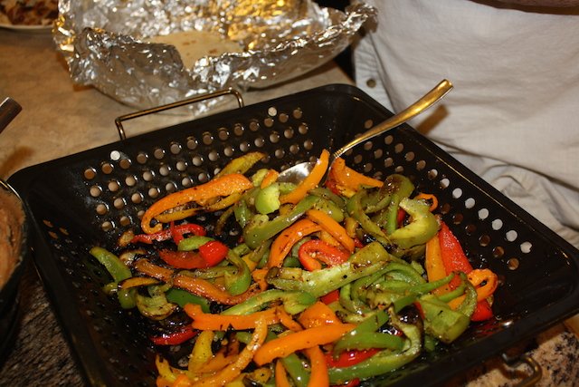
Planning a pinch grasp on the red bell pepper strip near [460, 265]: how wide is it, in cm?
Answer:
1.8 cm
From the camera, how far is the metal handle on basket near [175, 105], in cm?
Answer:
61.4 cm
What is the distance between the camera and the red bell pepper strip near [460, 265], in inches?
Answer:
22.1 in
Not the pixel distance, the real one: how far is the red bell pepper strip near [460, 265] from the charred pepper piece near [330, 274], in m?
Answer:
0.096 m
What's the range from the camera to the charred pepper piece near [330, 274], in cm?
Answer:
53.4 cm
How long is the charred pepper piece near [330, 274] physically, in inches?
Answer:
3.2 in
